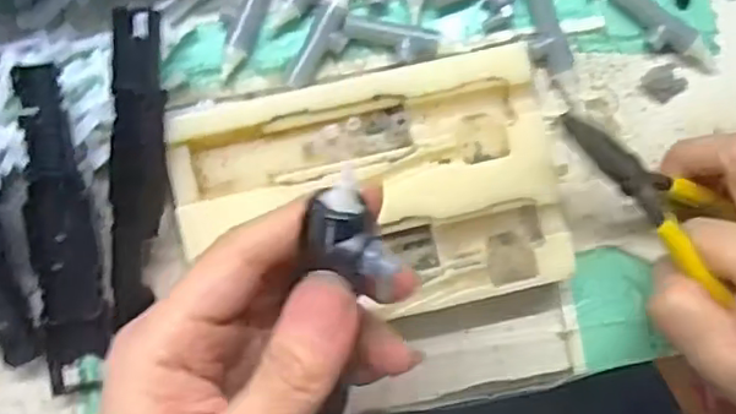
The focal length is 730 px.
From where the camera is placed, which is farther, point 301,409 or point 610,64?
point 610,64

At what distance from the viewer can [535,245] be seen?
0.27 metres

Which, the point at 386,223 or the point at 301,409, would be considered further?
the point at 386,223

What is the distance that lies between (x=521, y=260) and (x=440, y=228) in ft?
0.11

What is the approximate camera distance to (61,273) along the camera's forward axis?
0.27 meters

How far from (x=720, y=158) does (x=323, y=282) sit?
0.16 metres

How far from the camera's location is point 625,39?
0.29 m

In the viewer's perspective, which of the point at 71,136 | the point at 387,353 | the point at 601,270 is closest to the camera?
the point at 387,353

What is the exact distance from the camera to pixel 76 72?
0.27 meters

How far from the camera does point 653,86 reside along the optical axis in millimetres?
287

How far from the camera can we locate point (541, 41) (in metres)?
0.28

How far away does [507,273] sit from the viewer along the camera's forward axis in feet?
0.89

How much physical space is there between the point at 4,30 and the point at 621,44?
0.794 feet

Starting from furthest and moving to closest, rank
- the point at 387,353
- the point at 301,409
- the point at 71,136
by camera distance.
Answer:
the point at 71,136
the point at 387,353
the point at 301,409

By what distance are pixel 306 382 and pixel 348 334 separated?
0.01 m

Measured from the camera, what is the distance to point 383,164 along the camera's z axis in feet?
0.87

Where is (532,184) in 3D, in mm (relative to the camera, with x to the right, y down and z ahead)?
(60, -8, 267)

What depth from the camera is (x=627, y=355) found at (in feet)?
0.95

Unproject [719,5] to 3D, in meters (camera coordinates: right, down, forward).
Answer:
(0.145, -0.083, 0.296)

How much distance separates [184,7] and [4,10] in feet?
0.23

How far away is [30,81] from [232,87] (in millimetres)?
71

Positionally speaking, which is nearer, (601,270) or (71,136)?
(71,136)

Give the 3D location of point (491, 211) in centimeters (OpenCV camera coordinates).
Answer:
(4.6, 0.2, 26.9)
